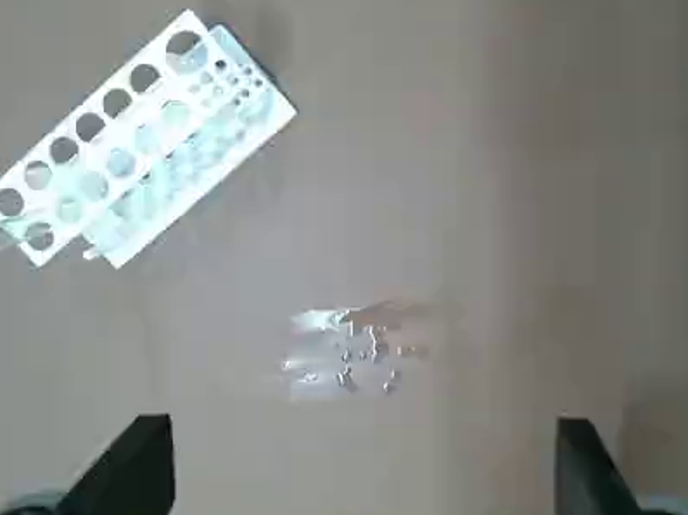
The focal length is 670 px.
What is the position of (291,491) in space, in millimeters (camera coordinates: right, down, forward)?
(-49, 225, 669)

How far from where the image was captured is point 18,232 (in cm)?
52.8

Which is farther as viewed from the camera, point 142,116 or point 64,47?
point 64,47

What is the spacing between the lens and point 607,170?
0.569 metres

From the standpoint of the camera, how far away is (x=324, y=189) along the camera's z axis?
598mm

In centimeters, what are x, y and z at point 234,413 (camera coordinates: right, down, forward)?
(-10.2, 14.7, 65.6)

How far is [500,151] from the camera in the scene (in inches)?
22.62

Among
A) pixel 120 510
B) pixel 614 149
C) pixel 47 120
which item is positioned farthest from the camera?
pixel 47 120

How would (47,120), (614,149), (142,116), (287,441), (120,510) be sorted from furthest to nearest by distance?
(287,441)
(47,120)
(614,149)
(142,116)
(120,510)

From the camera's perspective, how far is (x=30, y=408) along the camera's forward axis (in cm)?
67.6

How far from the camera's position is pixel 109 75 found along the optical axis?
0.595 meters

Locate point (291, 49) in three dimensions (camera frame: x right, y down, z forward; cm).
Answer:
(-4.5, -18.0, 57.3)

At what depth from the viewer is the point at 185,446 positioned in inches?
26.34

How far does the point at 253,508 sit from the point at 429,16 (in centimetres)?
49.2

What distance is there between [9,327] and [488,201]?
459 millimetres

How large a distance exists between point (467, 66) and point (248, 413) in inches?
14.93

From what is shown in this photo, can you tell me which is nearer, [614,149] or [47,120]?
[614,149]

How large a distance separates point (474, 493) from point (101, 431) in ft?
1.190

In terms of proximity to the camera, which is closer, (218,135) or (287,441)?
(218,135)

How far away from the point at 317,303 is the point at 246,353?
0.272ft

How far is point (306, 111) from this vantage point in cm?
58.4

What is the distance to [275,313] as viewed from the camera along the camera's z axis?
62.9 centimetres

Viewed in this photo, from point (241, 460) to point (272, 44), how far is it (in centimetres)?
39.0
